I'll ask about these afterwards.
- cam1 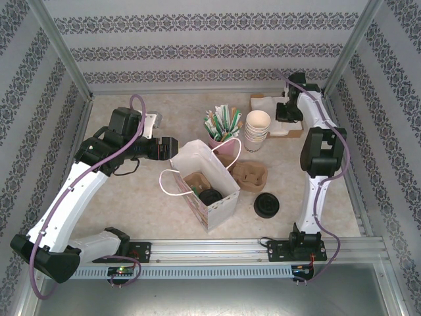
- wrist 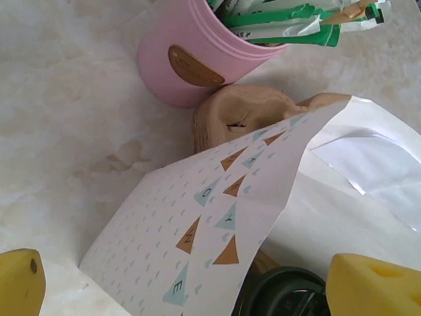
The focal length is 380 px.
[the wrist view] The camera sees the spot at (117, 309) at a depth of 34.9cm.
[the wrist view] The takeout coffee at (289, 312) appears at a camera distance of 28.6cm.
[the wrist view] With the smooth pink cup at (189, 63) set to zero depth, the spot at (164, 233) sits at -13.6cm.
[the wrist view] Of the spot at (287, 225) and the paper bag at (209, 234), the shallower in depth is the paper bag at (209, 234).
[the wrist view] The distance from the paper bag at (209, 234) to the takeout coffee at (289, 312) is 17.3cm.
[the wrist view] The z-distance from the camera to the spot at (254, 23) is 26.3cm.
